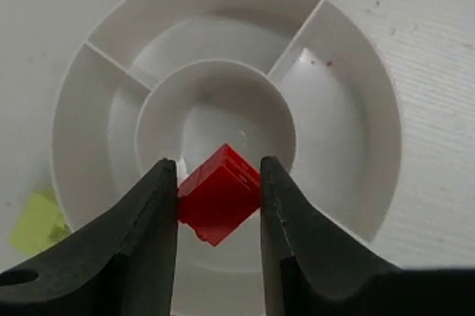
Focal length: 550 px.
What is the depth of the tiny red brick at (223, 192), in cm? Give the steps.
Physical size: about 2.3 cm
Edge pixels: (190, 226), (250, 166)
Size in pixels = sqrt((250 - 190)^2 + (226 - 166)^2) = 85 px
Distance from the camera = focal length * physical size / size in pixels = 550 * 2.3 / 85 = 14.9 cm
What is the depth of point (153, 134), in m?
0.232
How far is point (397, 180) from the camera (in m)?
0.221
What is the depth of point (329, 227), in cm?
9.5
